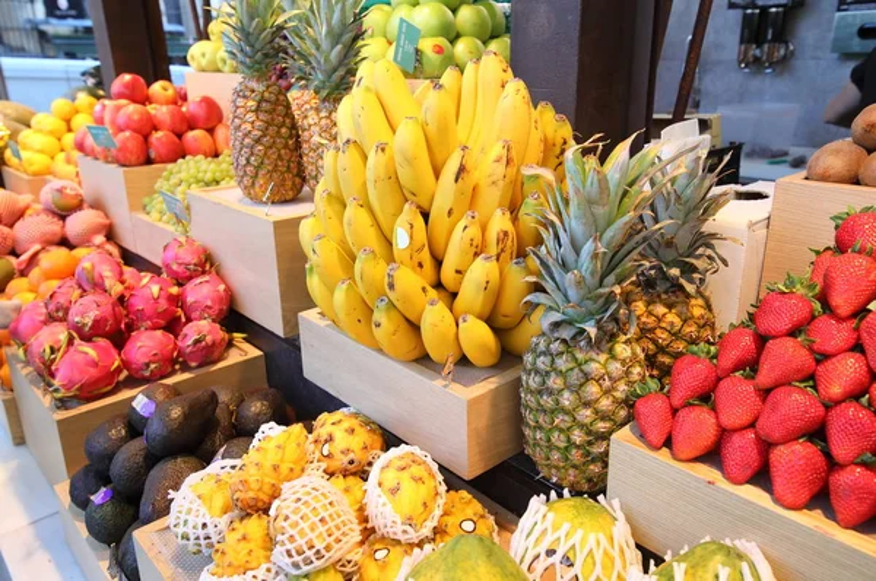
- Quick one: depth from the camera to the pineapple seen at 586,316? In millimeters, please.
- 806 millimeters
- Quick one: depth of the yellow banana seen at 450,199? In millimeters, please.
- 875 millimeters
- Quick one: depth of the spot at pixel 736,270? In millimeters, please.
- 903 millimeters
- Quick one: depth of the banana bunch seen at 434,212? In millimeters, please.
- 893 millimeters
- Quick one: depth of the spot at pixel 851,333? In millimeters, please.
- 705 millimeters
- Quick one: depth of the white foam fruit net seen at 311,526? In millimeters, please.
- 785 millimeters
